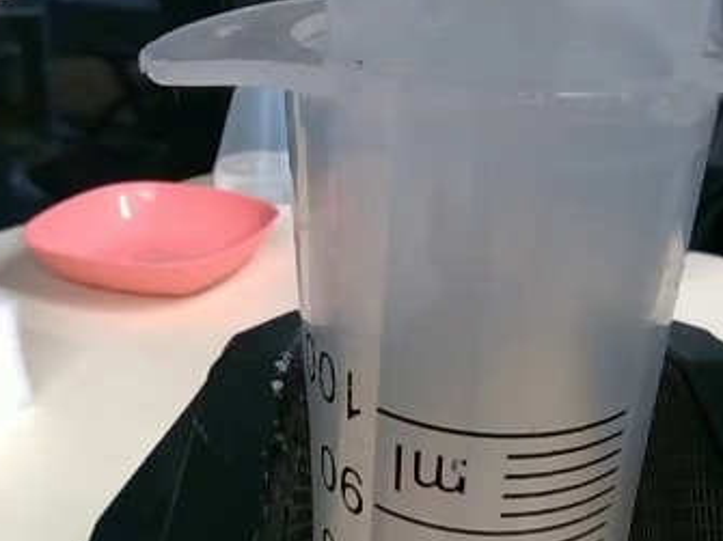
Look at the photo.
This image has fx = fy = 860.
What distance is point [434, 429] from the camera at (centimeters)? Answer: About 7.1 cm
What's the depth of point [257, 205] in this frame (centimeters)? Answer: About 61.2 cm
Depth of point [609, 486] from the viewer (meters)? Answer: About 0.077 m
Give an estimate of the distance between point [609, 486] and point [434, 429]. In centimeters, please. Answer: About 1.9 cm
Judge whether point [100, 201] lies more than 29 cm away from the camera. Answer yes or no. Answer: Yes
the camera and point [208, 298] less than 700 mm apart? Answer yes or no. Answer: Yes
